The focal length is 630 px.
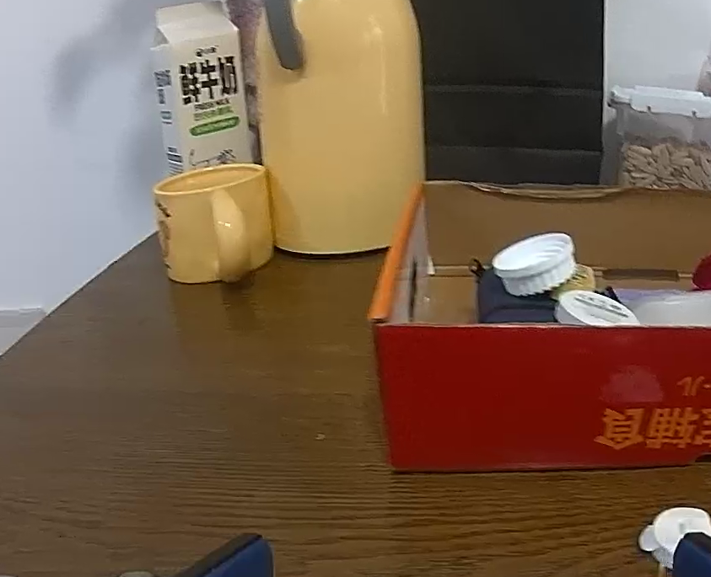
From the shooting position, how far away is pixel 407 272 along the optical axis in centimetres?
32.2

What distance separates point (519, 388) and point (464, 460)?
0.042 metres

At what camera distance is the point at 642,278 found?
0.421m

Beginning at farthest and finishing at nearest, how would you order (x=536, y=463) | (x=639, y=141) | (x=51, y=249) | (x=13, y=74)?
(x=51, y=249)
(x=13, y=74)
(x=639, y=141)
(x=536, y=463)

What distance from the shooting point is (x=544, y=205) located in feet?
1.391

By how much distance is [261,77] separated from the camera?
0.493 meters

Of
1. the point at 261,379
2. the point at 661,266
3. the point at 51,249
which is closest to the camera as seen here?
the point at 261,379

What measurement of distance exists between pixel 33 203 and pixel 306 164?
1.951 feet

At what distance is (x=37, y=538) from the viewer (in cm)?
24.2

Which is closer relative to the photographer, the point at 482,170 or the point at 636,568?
the point at 636,568

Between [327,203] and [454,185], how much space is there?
11.7 cm

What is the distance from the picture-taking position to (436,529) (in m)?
0.224

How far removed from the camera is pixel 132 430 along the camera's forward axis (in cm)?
31.3

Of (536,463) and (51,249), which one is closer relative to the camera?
(536,463)

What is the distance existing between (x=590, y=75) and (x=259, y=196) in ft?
1.063

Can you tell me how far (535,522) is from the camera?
0.220m

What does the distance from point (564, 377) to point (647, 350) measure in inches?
1.29

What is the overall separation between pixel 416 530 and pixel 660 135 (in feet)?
1.556

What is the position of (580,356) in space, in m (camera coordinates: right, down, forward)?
(0.082, 0.024, 0.218)

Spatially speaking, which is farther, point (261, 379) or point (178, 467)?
point (261, 379)

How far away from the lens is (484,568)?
202mm

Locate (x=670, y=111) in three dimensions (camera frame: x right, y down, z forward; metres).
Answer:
(0.282, -0.175, 0.518)

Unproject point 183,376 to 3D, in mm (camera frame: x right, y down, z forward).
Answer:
(-103, 49, 362)
